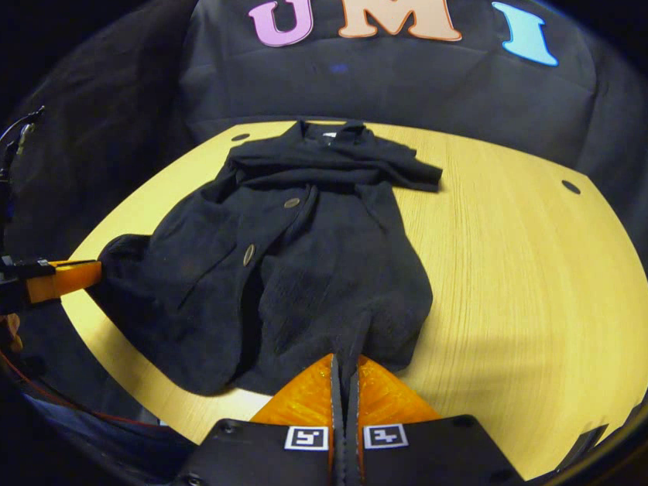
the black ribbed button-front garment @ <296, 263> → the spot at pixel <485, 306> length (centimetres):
18.6
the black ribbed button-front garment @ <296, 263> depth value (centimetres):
23.6
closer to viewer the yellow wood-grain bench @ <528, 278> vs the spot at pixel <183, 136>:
yellow wood-grain bench @ <528, 278>
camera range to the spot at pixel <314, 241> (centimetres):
27.0
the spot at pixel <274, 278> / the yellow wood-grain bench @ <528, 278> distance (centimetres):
26.8
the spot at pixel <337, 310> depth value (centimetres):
20.6
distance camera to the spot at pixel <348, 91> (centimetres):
68.5
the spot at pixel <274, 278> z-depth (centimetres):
21.8
